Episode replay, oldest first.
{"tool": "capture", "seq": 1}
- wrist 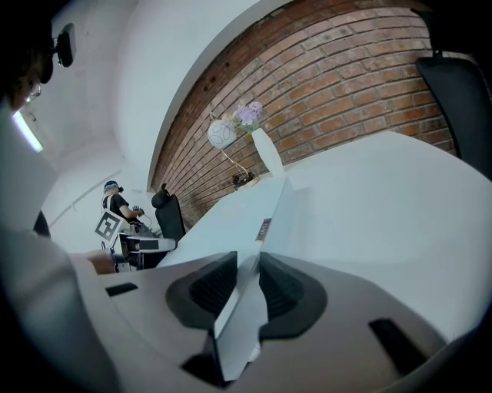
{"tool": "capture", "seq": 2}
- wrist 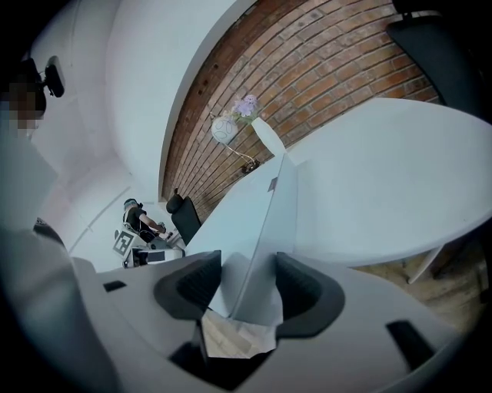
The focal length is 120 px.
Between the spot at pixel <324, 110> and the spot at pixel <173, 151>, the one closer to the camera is the spot at pixel <324, 110>.
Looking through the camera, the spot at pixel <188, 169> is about 1.146m away.
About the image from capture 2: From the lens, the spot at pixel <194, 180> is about 1.234m away.
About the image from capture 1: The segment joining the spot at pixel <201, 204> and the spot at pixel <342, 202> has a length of 1.316m.
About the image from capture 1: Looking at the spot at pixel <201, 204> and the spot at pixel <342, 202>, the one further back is the spot at pixel <201, 204>.
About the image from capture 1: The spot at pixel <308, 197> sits 0.261m from the camera.
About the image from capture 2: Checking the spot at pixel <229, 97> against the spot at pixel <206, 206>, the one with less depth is the spot at pixel <229, 97>.
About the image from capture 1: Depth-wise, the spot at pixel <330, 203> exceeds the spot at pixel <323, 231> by 0.038m.
